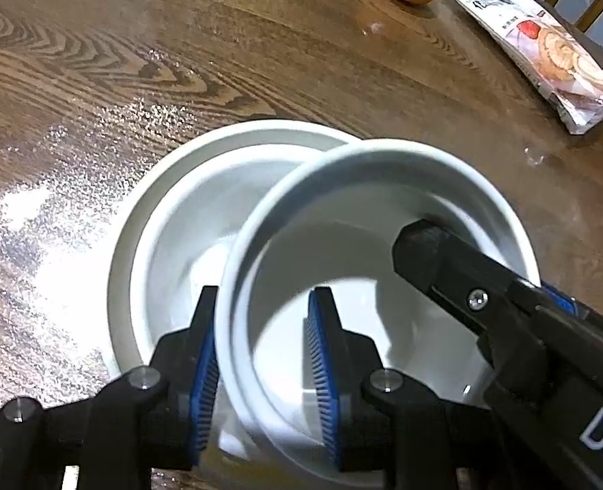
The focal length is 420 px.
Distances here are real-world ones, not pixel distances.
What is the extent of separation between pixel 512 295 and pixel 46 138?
0.700 ft

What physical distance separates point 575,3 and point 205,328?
1598 mm

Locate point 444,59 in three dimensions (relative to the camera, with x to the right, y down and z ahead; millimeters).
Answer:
(121, -149, 307)

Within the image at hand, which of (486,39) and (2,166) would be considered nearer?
(2,166)

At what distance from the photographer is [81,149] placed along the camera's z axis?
0.614 ft

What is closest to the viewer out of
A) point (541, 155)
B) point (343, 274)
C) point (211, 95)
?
point (343, 274)

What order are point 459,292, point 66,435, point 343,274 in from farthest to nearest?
point 343,274 → point 459,292 → point 66,435

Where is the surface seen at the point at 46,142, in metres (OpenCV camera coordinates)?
(-0.131, -0.049, 0.181)

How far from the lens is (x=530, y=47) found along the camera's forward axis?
309 millimetres

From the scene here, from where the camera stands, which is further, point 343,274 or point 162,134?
point 162,134

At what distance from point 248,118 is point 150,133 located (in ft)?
0.182

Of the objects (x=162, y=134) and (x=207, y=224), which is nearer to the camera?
(x=207, y=224)

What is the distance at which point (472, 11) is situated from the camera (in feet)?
1.086

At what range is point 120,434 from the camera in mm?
61

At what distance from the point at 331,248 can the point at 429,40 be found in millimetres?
266

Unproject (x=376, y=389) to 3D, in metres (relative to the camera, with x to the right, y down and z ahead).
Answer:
(0.014, 0.028, 0.076)

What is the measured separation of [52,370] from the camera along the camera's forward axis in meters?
0.150

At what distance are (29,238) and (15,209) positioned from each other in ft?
0.056

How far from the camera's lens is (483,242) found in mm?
109

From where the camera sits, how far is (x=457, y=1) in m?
0.335

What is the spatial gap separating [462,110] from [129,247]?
26.2cm

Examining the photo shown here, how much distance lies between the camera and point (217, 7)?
250 millimetres

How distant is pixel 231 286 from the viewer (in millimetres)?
87
